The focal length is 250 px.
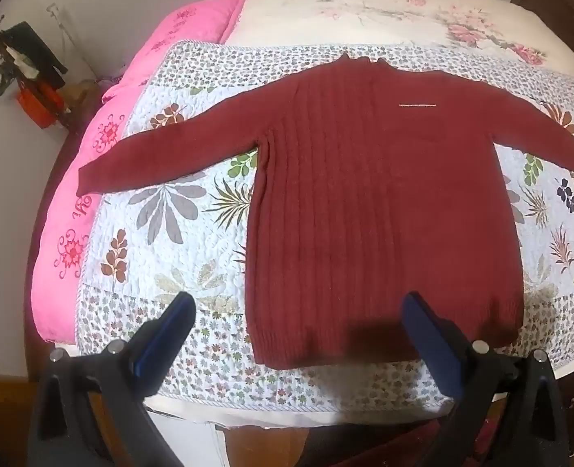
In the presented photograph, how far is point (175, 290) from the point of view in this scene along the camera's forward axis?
0.360 m

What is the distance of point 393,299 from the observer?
32.1 centimetres

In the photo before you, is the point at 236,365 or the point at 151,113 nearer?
the point at 236,365

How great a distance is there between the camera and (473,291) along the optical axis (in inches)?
11.61

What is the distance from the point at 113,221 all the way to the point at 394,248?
48.9 cm

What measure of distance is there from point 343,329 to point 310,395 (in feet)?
0.395

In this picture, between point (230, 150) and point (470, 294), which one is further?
point (230, 150)

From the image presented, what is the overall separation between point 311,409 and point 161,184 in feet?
1.544

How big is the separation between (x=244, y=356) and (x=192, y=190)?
291 millimetres

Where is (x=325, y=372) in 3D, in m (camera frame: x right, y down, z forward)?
(0.055, 0.206, 0.326)

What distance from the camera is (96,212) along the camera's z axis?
39.0cm

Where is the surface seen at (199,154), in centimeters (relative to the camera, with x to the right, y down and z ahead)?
(-16.9, -14.8, 44.1)

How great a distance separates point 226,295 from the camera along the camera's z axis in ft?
1.188

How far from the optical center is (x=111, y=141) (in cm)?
43.1

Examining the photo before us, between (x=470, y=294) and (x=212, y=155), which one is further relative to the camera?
(x=212, y=155)

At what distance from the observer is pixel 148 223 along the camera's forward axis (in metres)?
0.396

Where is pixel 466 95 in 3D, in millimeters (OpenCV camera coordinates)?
(388, -299, 378)

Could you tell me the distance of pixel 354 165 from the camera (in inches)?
15.41

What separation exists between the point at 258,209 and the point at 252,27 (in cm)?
69.0

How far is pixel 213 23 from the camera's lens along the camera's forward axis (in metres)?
0.588

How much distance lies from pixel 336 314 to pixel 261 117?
0.374m
